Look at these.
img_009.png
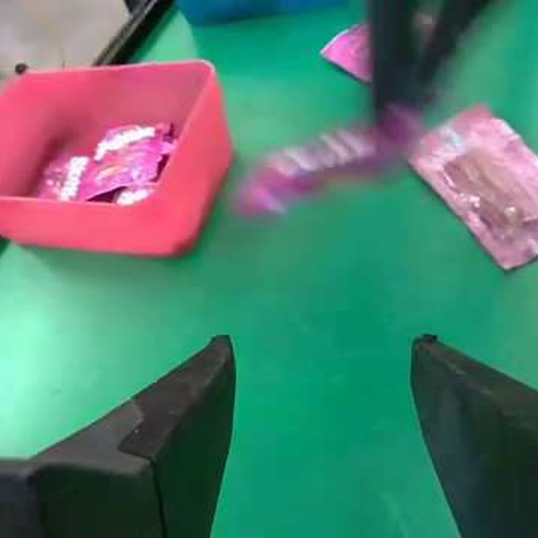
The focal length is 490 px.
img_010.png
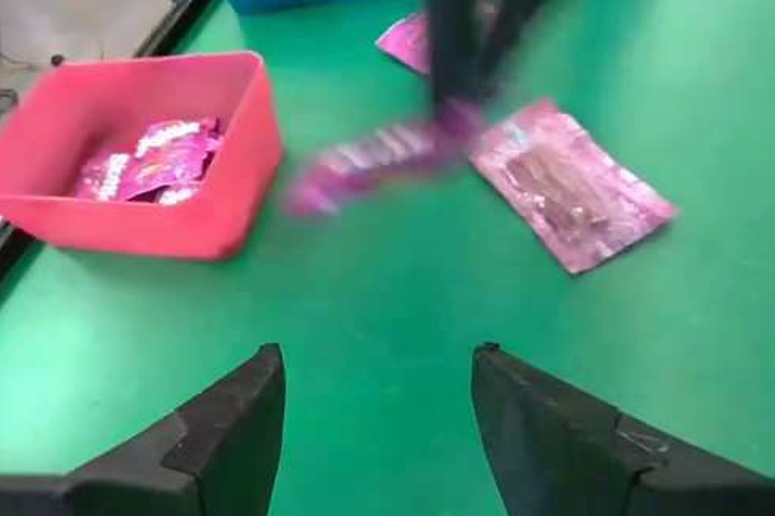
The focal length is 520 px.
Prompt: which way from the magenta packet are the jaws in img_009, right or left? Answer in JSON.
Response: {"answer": "left"}

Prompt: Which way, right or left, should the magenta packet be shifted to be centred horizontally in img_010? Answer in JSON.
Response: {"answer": "left"}

